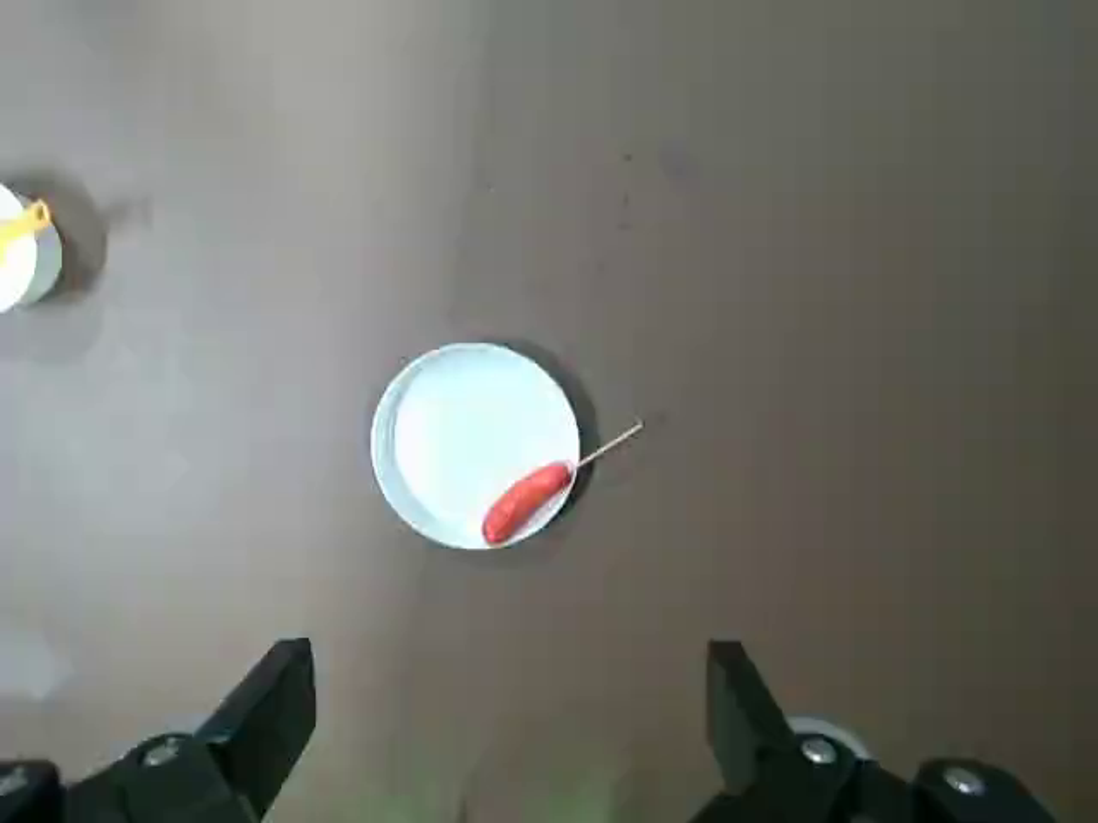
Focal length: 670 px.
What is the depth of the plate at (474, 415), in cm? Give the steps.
Physical size ≈ 18.1 cm
Edge pixels: (397, 511), (537, 365)
Apparent size = sqrt((537 - 397)^2 + (511 - 365)^2) = 202 px
Depth = focal length * physical size / apparent size = 670 * 18.1 / 202 = 60.0 cm
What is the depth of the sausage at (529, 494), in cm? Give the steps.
Physical size ≈ 9.6 cm
Edge pixels: (483, 535), (566, 463)
Apparent size = sqrt((566 - 483)^2 + (535 - 463)^2) = 110 px
Depth = focal length * physical size / apparent size = 670 * 9.6 / 110 = 58.5 cm
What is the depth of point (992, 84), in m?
0.54
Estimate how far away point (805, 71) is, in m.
0.54
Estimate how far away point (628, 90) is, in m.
0.55
